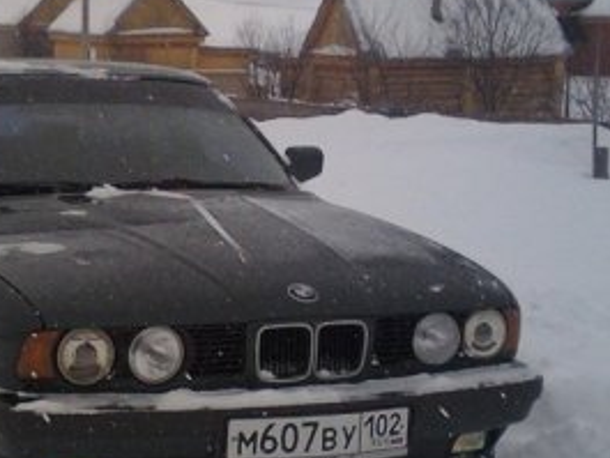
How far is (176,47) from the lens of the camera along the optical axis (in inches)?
1959

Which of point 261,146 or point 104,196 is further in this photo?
point 261,146

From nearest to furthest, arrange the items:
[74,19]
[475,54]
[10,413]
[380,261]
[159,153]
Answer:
[10,413]
[380,261]
[159,153]
[475,54]
[74,19]

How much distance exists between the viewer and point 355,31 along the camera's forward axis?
136 ft

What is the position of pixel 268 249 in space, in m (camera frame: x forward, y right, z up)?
(3.69, -0.11, -0.06)

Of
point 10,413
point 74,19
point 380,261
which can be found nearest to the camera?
point 10,413

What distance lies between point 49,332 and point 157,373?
32 cm

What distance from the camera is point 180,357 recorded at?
326cm

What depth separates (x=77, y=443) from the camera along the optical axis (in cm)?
311

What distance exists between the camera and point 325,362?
3.47 m

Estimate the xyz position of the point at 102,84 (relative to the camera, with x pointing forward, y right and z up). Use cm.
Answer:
(477, -82, 59)

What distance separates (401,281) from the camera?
145 inches

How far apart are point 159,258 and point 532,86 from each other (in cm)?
3986

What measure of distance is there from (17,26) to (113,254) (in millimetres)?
52925

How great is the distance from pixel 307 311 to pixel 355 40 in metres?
38.8

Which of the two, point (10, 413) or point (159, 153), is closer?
point (10, 413)

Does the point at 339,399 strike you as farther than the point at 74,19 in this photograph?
No

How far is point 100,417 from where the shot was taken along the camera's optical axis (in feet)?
10.2

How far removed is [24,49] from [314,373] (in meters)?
53.1

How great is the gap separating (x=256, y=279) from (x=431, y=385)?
618 millimetres

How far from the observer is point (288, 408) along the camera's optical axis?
3.32 metres

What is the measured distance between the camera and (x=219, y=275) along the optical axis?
136 inches

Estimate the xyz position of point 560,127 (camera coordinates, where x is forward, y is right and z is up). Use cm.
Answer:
(1877, 383, 153)
